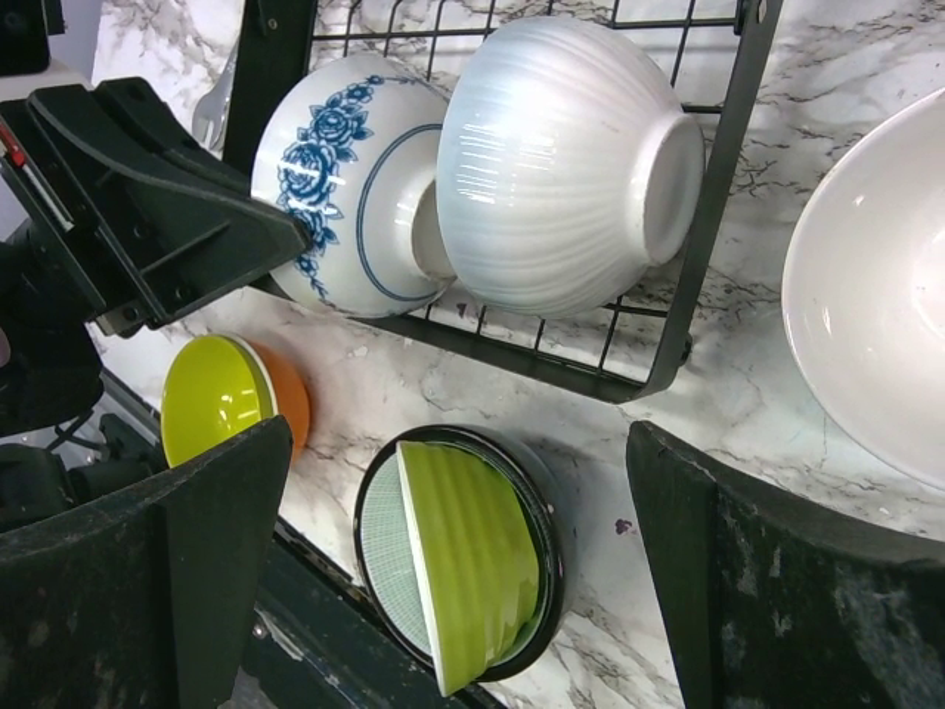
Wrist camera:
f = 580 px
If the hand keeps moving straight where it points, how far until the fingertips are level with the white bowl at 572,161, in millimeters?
Roughly 88 mm

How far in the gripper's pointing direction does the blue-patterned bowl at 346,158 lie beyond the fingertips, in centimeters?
Roughly 11.3 cm

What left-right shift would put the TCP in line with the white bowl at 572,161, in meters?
Right by 0.037 m

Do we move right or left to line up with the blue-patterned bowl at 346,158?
Left

